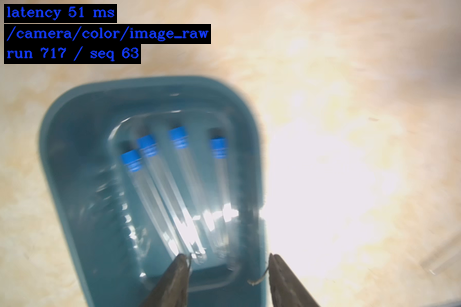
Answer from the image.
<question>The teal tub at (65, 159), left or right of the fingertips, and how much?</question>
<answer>123 mm left, approximately.</answer>
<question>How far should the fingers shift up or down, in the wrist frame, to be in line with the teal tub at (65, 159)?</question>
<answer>Go 30 mm up.</answer>
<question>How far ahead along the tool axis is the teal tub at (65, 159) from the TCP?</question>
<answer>58 mm ahead.</answer>
